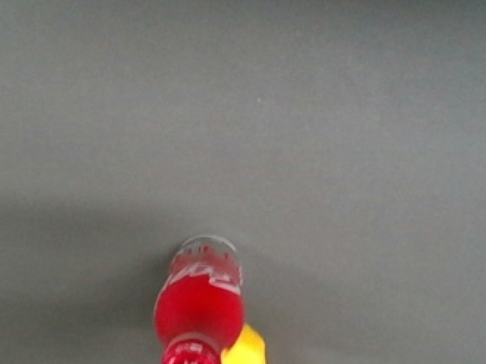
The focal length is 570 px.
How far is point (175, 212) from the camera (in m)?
0.416
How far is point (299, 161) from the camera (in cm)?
40.5
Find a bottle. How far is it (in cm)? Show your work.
Pixel: (199, 304)
Opposite edges: (155, 320), (243, 320)
Apparent span = 243 - 155 = 88 px
True span ~ 4.8 cm
Distance from the camera = focal length * true span / apparent span = 570 * 4.8 / 88 = 31.1 cm
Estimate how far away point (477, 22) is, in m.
0.380
